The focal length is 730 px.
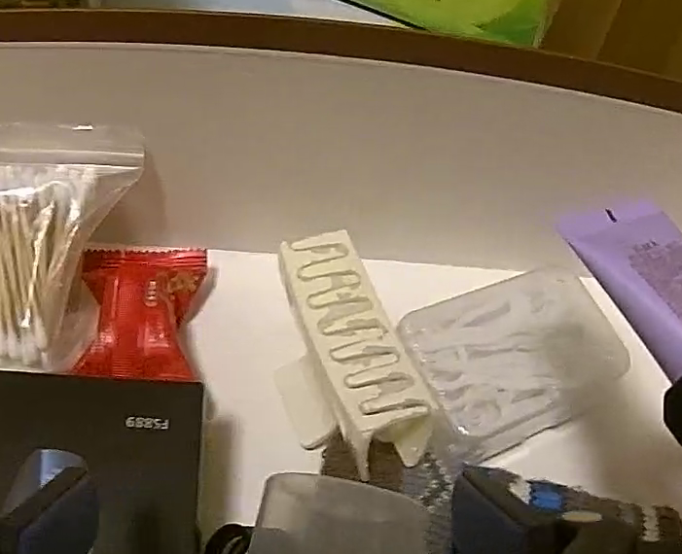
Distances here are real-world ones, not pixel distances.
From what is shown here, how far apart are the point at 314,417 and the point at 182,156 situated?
0.353 feet

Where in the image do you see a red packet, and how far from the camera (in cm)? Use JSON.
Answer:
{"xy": [146, 320], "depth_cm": 24.7}

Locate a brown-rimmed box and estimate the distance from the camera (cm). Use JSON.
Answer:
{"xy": [297, 28], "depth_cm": 22.1}

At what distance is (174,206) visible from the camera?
28.0cm

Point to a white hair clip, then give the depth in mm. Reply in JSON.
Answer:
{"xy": [350, 339], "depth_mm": 237}

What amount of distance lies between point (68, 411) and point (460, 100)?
16.3cm

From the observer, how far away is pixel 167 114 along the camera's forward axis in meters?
0.243

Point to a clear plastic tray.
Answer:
(511, 349)

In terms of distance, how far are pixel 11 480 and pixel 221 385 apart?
0.312 feet

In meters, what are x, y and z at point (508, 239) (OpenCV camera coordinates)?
(0.071, -0.016, 0.303)

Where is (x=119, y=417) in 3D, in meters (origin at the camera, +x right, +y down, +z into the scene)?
(-0.066, 0.042, 0.207)

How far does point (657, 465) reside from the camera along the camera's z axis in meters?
0.276

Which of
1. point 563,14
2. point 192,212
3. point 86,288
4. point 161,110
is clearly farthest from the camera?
point 563,14

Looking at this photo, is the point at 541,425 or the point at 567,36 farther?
the point at 567,36

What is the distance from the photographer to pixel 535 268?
1.048 ft

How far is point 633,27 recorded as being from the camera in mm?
699

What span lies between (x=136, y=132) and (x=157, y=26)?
0.148 feet

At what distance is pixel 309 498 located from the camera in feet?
0.640

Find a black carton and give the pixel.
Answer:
(92, 456)

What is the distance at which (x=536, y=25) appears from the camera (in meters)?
0.383

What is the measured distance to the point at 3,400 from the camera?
203mm
